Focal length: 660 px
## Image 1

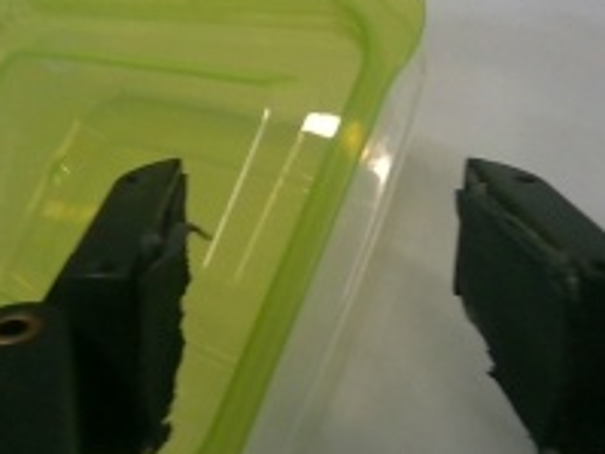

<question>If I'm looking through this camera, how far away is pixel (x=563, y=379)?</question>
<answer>7.6 cm, roughly.</answer>
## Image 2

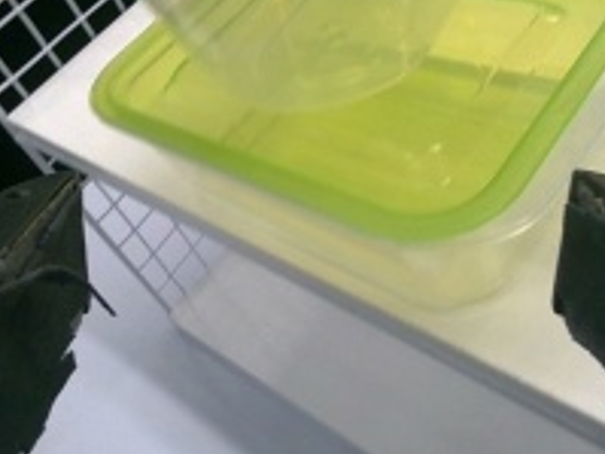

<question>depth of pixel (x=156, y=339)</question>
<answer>Its depth is about 47.0 cm.</answer>
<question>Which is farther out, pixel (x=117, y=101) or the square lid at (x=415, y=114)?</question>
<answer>pixel (x=117, y=101)</answer>
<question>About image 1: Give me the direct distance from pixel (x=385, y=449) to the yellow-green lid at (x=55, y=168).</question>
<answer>It comes to 14.2 cm.</answer>
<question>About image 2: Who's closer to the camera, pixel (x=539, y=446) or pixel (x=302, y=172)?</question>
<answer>Looks like pixel (x=302, y=172).</answer>
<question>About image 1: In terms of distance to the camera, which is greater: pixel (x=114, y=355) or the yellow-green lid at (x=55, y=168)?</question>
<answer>The yellow-green lid at (x=55, y=168).</answer>
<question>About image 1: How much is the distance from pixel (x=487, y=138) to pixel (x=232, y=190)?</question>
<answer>They're about 7.0 cm apart.</answer>
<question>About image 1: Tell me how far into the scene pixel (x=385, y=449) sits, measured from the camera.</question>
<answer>14.5 cm, roughly.</answer>
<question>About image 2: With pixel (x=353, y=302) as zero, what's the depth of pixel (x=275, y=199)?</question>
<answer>Close to -3.6 cm.</answer>
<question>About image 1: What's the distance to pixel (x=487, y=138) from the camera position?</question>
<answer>Depth: 16.0 cm.</answer>
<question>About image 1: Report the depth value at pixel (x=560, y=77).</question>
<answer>It's 15.7 cm away.</answer>
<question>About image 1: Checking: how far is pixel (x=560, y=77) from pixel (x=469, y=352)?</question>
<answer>Looks like 6.8 cm.</answer>
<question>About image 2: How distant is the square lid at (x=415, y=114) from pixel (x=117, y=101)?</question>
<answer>Estimated: 9.7 cm.</answer>
